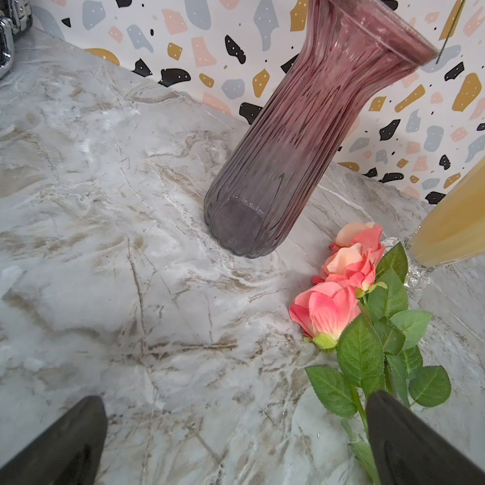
How far ahead of the fingertips, along the approach axis, is the purple vase, in cm?
13.7 cm
What side-to-side motion aligns the claw with the purple vase, in cm?
Right 7.7 cm
